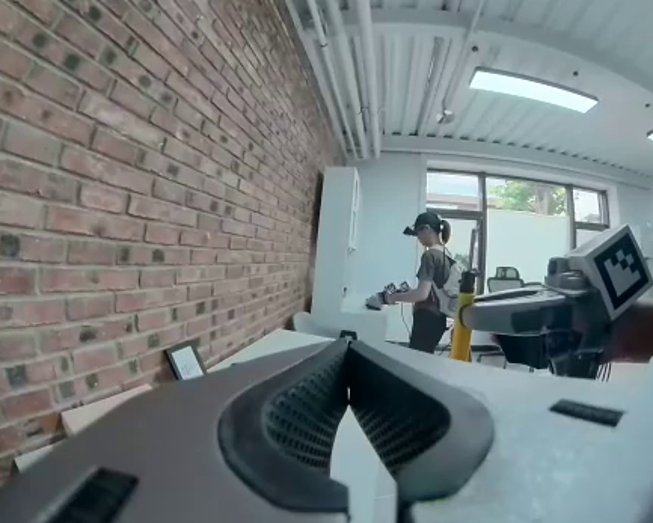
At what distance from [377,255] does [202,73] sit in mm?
2734

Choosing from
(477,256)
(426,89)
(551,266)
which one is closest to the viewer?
(551,266)

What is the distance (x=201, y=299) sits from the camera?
0.75 m

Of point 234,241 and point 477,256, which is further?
point 477,256

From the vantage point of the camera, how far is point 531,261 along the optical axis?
279.3 centimetres

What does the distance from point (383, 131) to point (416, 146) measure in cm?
52.0

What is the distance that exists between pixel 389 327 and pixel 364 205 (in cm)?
169.2

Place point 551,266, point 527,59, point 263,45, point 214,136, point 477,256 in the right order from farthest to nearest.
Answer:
point 477,256 > point 527,59 > point 263,45 > point 214,136 > point 551,266

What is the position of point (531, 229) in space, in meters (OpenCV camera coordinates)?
(3.231, -0.412, 2.782)

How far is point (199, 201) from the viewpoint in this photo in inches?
26.63

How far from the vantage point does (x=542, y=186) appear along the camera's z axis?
2.71m

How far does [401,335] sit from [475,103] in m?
2.99

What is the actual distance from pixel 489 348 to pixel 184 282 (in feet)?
11.25

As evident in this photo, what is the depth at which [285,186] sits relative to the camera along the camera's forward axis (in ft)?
4.20

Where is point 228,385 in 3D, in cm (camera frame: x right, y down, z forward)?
(-3.5, 4.5, 7.5)

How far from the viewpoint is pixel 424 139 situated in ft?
8.94

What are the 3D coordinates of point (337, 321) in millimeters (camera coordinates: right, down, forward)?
(80, 475, 1774)

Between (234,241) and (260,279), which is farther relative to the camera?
(260,279)

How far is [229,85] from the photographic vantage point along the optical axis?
660 mm

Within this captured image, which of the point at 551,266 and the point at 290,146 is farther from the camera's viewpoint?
the point at 290,146

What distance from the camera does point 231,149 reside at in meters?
0.77

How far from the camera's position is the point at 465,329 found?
0.21 m

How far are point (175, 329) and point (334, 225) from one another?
53.18 inches
